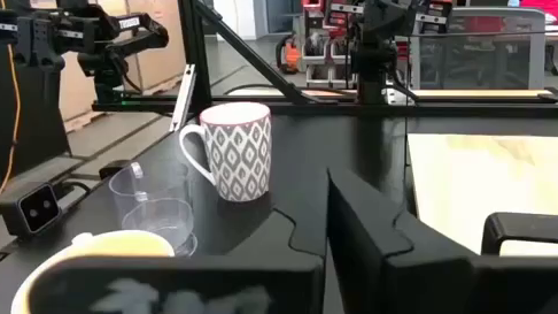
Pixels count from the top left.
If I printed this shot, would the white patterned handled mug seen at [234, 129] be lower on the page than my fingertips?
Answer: No
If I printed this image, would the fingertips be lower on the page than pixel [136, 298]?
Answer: No
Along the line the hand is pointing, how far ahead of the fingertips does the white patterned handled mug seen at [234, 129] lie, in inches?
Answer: Roughly 11.3 inches
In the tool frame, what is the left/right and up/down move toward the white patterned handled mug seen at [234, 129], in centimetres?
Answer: 7.0 centimetres to the left, 10.5 centimetres down
